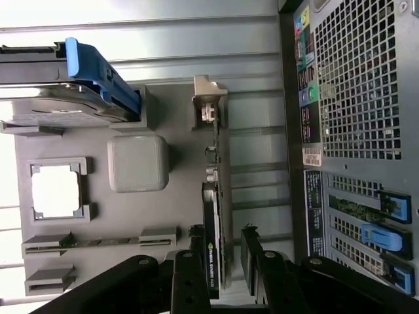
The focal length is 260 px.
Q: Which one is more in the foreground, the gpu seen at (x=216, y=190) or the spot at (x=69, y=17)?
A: gpu seen at (x=216, y=190)
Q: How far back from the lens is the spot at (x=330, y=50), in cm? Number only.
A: 20.0
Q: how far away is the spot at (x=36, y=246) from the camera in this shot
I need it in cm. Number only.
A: 23.5
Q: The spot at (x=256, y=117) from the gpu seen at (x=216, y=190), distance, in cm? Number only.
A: 11.2
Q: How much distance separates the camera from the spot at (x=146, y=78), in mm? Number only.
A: 268
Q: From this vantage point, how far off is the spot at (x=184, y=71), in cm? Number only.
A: 26.9
